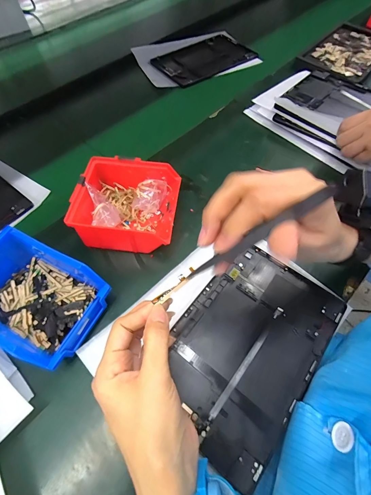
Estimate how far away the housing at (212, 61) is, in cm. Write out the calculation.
Edge pixels: (151, 64), (259, 59)
Actual size ≈ 27.6 cm
Size in pixels = √((259 − 151)² + (64 − 59)²) = 108 px
Focal length ≈ 260 px
Distance = focal length × actual size / size in pixels = 260 × 27.6 / 108 = 66.4 cm
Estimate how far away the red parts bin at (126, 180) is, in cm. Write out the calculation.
Edge pixels: (69, 202), (177, 202)
Actual size ≈ 15.7 cm
Size in pixels = 177 − 69 = 108 px
Distance = focal length × actual size / size in pixels = 260 × 15.7 / 108 = 37.8 cm
